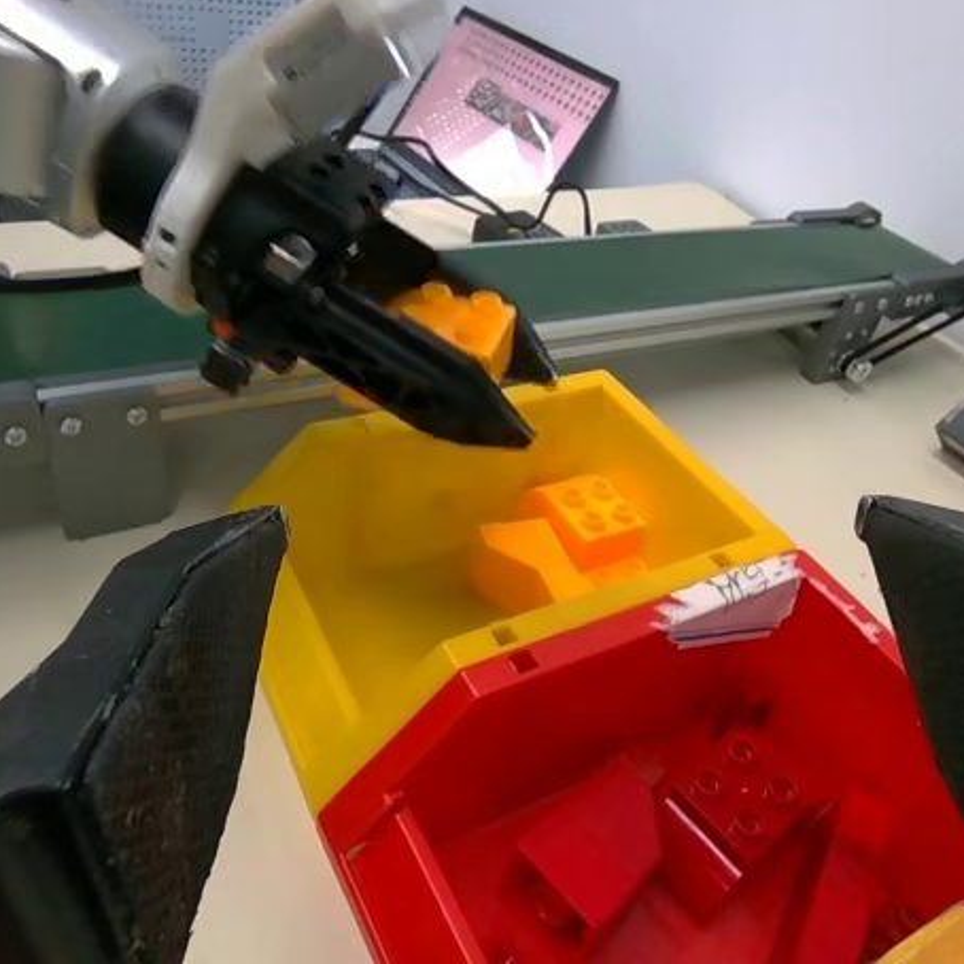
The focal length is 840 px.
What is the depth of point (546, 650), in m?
0.225
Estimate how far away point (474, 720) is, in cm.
21.2
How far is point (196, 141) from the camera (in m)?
0.227
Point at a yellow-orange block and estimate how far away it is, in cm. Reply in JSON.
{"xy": [523, 570], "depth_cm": 31.5}
